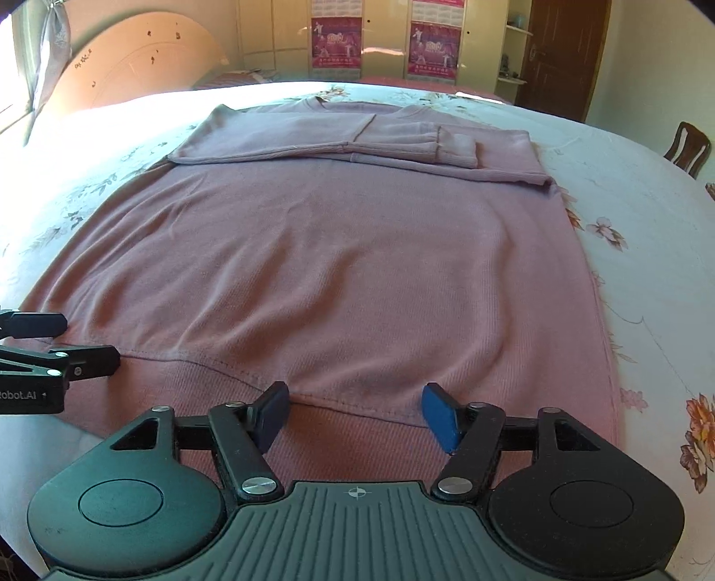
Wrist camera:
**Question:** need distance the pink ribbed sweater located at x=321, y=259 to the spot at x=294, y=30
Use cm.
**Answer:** 274 centimetres

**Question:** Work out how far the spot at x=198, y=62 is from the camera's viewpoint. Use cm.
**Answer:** 149 centimetres

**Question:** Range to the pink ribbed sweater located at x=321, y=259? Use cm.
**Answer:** 23 centimetres

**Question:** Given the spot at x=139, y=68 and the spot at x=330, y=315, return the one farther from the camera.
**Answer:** the spot at x=139, y=68

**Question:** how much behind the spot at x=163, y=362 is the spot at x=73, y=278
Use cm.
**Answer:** 6 centimetres

